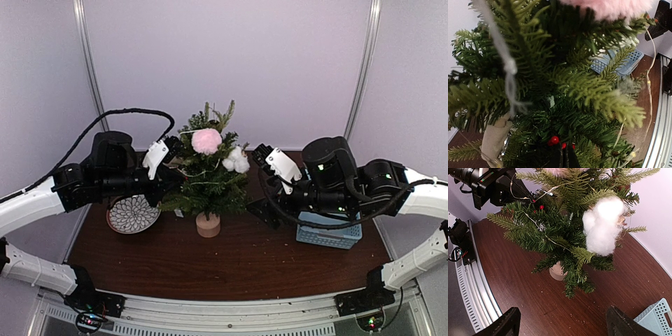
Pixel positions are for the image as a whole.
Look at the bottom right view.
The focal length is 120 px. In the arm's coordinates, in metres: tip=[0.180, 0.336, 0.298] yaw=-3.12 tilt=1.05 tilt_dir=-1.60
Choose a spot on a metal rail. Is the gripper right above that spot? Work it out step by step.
Metal rail: pixel (472, 284)
Spot straight below the gripper: (555, 323)
Error right in the picture: about -0.317 m
Error up in the picture: about 0.099 m
Picture right, in the arm's axes = (cos(yaw), sin(yaw)) = (cos(-3.12), sin(-3.12)) = (-1.000, -0.022)
Picture up, in the arm's axes = (-sin(yaw), cos(yaw)) = (0.022, -1.000)
Move = error right * picture right + error up * picture up = -0.317 * (-1.000, -0.022) + 0.099 * (0.022, -1.000) = (0.319, -0.092) m
Target = tip + move = (0.180, 0.336) + (0.319, -0.092) = (0.499, 0.244) m
Distance to move = sqrt(0.319^2 + (-0.092)^2) = 0.332 m
Lined up (within 0.02 m)? 0.332 >= 0.02, so no
